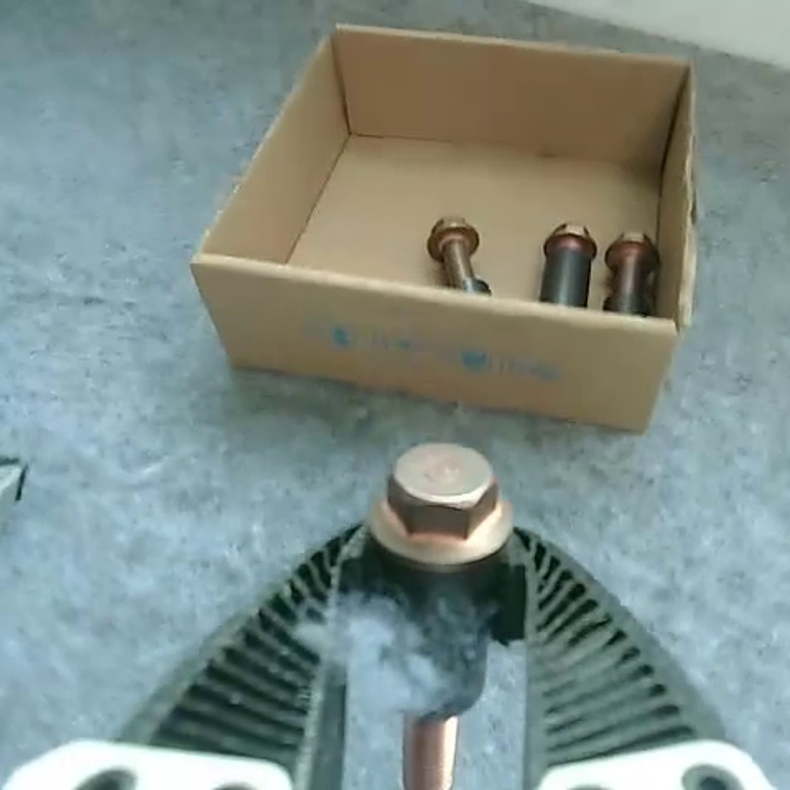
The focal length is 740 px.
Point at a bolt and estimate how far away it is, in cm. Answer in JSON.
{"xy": [441, 496], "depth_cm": 10.4}
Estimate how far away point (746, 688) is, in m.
0.206
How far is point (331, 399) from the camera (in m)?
0.267
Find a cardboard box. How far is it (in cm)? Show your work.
Position in the image: (432, 353)
Edge pixels: (244, 177), (696, 253)
Span in the image = √((696 - 244)² + (253 - 177)²) = 458 px
Physical span ≈ 15.9 cm
Distance from the camera = focal length × physical span / span in the image = 740 × 15.9 / 458 = 25.7 cm
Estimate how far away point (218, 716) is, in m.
0.081
